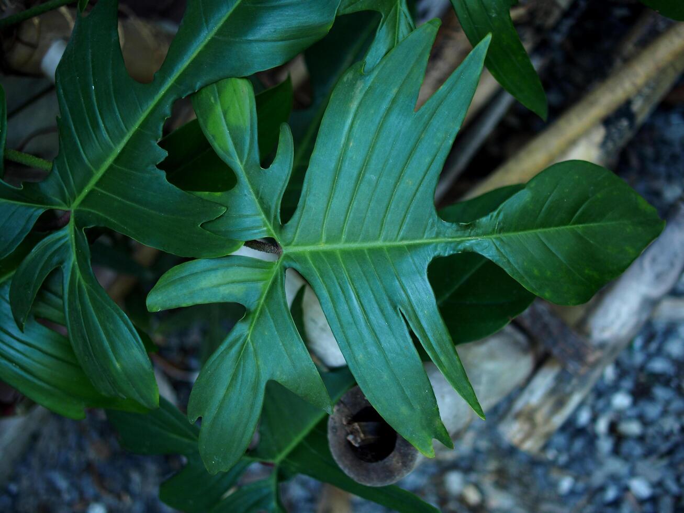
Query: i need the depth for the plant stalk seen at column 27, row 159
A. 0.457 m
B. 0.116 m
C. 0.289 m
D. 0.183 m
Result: A.
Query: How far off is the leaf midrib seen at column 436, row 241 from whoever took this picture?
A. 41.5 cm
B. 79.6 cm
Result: A.
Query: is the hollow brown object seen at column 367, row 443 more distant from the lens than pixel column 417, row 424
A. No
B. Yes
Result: B.
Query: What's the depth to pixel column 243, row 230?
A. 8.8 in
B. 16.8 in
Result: B.
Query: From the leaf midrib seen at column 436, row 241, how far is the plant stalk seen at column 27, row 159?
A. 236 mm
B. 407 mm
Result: A.
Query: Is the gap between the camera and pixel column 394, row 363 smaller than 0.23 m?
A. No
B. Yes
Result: A.
